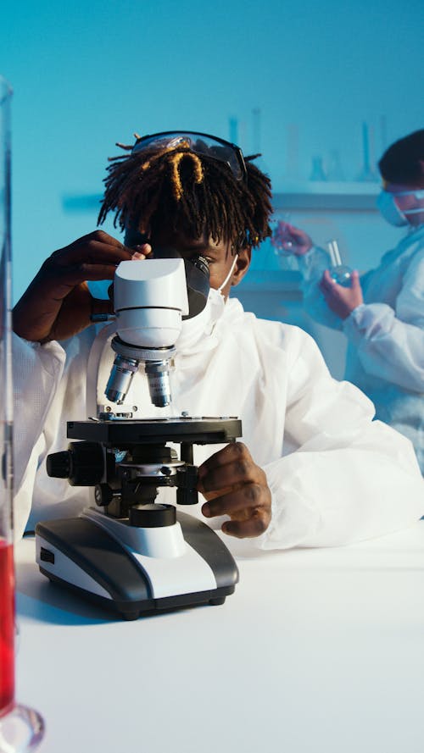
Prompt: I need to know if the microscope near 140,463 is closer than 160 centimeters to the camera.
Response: yep

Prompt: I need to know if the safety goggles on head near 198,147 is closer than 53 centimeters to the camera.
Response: nope

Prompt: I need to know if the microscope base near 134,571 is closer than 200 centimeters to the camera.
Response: yep

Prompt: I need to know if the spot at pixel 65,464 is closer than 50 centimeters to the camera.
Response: nope

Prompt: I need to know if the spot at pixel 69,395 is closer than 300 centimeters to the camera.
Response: yep

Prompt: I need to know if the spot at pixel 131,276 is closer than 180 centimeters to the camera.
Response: yep

